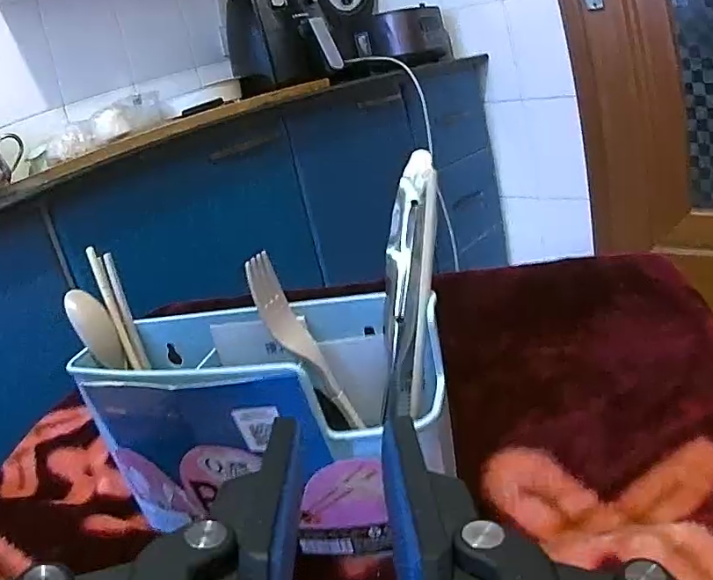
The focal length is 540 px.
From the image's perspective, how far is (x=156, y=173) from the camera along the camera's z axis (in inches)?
30.79

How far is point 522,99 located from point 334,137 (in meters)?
0.673

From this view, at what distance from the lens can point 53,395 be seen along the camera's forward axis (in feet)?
2.256

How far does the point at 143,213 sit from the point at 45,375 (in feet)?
0.938

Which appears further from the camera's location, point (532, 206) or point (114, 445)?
point (532, 206)

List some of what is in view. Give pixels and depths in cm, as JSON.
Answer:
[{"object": "wooden fork", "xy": [288, 322], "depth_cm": 26.1}, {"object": "cloth-covered table", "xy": [600, 389], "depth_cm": 31.5}, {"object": "light blue utensil holder", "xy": [248, 389], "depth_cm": 20.6}, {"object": "wooden spoon", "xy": [91, 325], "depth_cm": 28.1}, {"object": "knife", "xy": [408, 265], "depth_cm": 25.0}]

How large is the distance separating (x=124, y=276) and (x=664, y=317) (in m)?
0.708

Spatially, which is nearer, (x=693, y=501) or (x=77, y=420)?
(x=693, y=501)

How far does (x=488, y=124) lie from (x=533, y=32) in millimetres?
319

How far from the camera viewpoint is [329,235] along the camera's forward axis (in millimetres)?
1079

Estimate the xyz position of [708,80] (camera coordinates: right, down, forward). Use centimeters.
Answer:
(86.7, -51.3, 104.7)

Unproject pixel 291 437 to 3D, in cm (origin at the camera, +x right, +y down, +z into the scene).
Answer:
(-1.3, 3.1, 10.9)

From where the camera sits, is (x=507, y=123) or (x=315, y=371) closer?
(x=315, y=371)

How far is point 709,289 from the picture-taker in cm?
124.8

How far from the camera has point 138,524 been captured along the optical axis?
30.2cm

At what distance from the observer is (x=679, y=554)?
0.620ft

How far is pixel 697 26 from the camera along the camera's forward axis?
100.1cm

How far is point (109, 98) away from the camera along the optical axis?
116.8 cm
